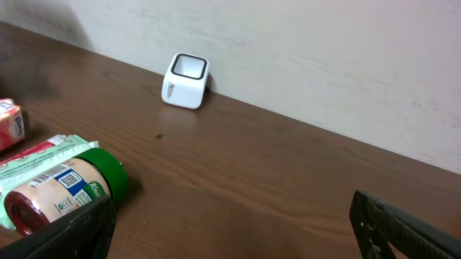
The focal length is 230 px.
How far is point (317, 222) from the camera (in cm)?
32.1
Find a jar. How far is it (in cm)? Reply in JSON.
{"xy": [88, 177], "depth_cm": 22.1}
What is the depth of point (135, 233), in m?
0.248
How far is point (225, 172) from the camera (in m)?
0.364
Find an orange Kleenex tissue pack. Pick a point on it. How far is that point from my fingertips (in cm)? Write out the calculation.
Where the fingertips would meet: at (227, 214), depth ≈ 9.5 cm
Orange Kleenex tissue pack: at (11, 121), depth ≈ 29.0 cm
Ahead = object depth - fingertip depth = 29.0 - 9.5 = 19.5 cm
Right of the fingertips ≈ -27.1 cm
Down from the fingertips ≈ -4.4 cm
Total distance = √(ahead² + right² + down²) = √(19.5² + (-27.1)² + (-4.4)²) = 33.7 cm
